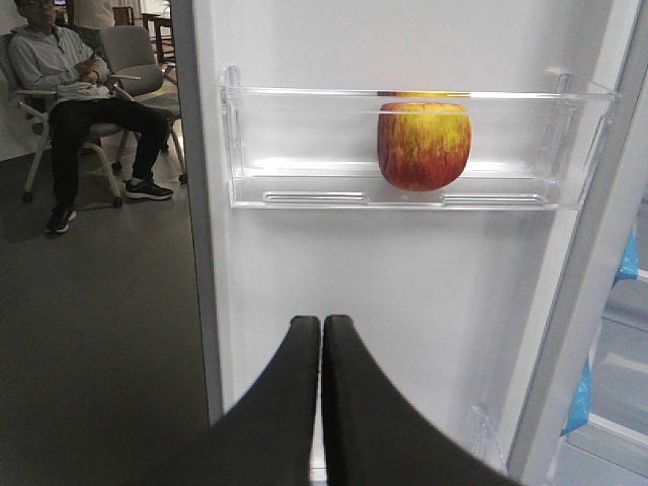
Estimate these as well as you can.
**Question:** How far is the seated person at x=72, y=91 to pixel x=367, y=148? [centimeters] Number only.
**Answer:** 280.9

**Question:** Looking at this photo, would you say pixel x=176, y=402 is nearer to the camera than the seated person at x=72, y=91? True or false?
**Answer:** True.

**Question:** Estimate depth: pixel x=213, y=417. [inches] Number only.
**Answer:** 18.1

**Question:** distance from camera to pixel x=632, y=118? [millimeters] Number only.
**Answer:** 384

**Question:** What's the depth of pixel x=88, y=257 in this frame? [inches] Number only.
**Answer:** 93.5

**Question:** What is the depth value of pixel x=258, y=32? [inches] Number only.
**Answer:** 14.2

